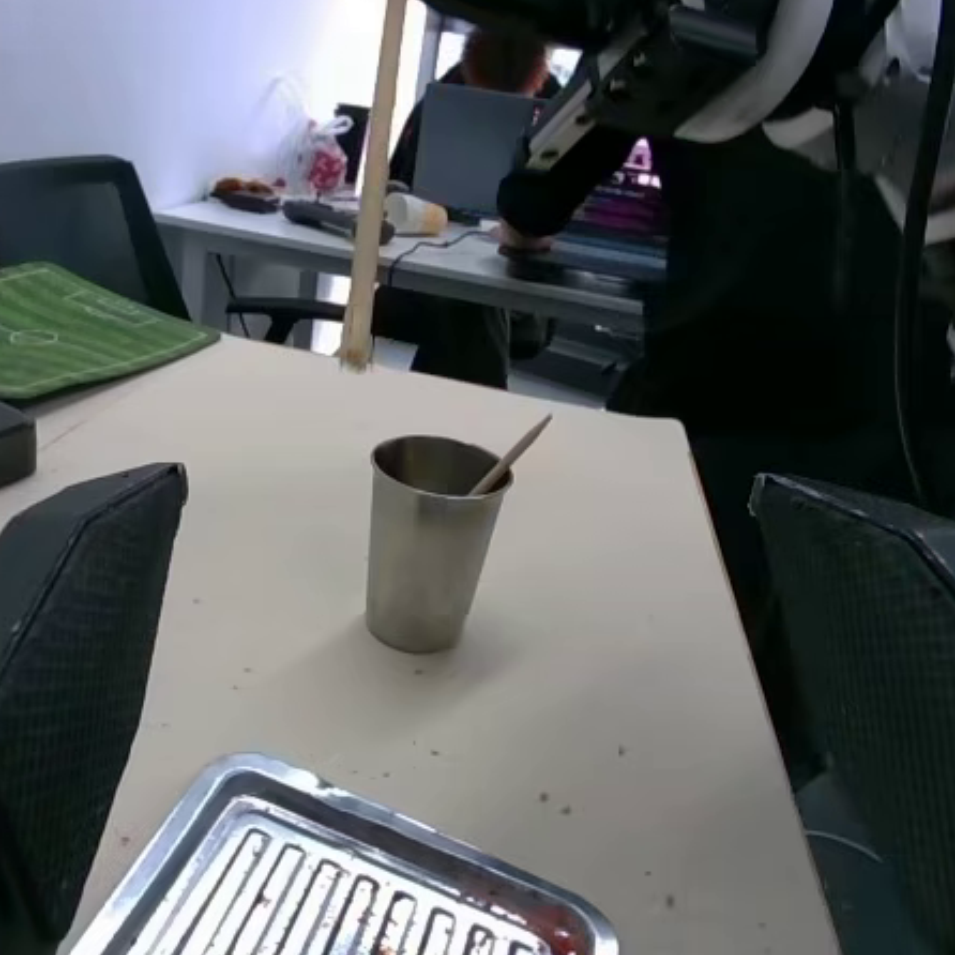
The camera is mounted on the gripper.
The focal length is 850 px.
### Looking at the picture, what's the actual width of the metal cup seen at 429,529, in mm? A rough figure will do. Just the number.
51

### Figure out the length of the metal cup seen at 429,529. [mm] A rough figure will do. Just the number.
98

